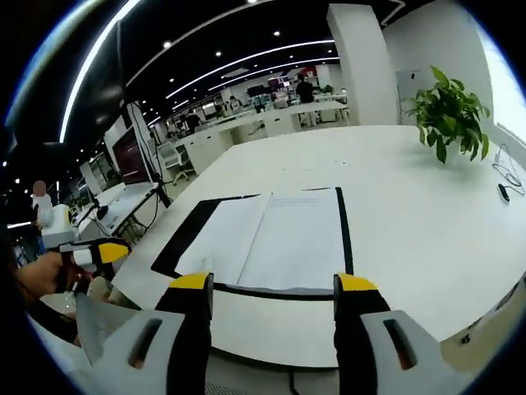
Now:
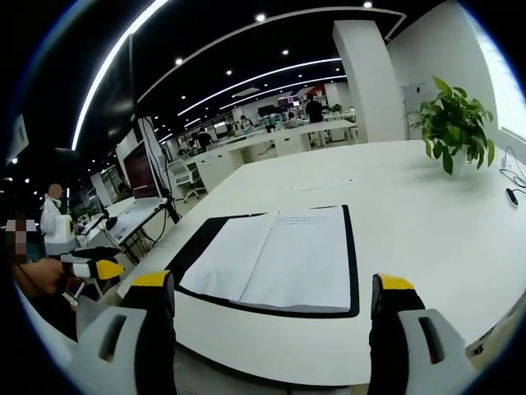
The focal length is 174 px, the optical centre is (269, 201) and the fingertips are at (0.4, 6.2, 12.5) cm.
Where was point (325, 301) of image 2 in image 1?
[322, 284]
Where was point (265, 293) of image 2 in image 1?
[262, 276]
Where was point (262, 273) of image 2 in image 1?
[258, 256]
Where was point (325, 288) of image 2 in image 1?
[322, 271]
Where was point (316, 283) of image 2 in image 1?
[312, 266]
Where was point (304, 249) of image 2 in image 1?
[299, 232]
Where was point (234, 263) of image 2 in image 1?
[229, 247]
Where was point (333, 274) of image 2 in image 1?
[328, 257]
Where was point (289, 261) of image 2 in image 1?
[285, 243]
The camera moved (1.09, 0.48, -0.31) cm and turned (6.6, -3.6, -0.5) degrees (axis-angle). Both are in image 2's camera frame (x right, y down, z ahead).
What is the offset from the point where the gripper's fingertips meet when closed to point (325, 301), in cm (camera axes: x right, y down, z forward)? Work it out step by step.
Match in image 1: (322, 284)
Lens distortion: too large to triangulate
Depth ~ 22.4 cm
Right of the camera ~ 8.6 cm
Down from the camera ~ 15.3 cm
From the fingertips = (right, down, depth) - fingertips = (8.6, 15.3, 22.4) - (0.4, 6.2, 12.5) = (8.2, 9.1, 9.9) cm
Is that point where the fingertips would close? no
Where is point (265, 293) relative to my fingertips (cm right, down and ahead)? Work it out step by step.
Match in image 1: (262, 276)
Lens distortion: small
With the camera's turn undone = (262, 276) rotated by (-6.6, 3.6, 0.5) degrees = (272, 301)
Disparity in y = 301 - 293 = 8 px, too small to triangulate
Depth ~ 27.3 cm
Right of the camera ~ -0.7 cm
Down from the camera ~ 15.9 cm
From the fingertips = (right, down, depth) - fingertips = (-0.7, 15.9, 27.3) - (0.4, 6.2, 12.5) = (-1.1, 9.7, 14.8) cm
Is that point where the fingertips would close? no
